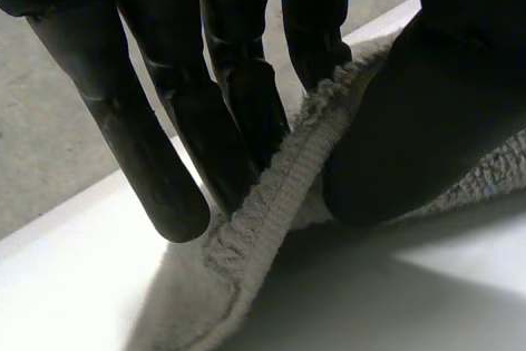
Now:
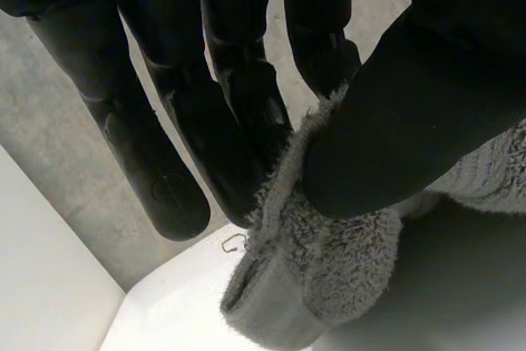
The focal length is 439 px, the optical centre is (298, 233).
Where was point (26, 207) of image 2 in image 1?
out of view
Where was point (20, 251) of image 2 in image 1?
out of view
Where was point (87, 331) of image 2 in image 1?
out of view
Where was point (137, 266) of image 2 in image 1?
out of view
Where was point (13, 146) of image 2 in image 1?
out of view
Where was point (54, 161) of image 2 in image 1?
out of view
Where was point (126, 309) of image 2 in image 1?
out of view
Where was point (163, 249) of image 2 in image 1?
out of view
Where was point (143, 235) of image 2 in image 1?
out of view
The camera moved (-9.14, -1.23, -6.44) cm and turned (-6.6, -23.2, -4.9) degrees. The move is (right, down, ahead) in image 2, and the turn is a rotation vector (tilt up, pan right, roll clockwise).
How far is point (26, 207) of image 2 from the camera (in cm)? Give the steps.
In image 1: out of view, so can't triangulate
Depth: about 54.7 cm
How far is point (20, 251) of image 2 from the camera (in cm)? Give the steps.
In image 1: out of view, so can't triangulate
Depth: about 48.6 cm
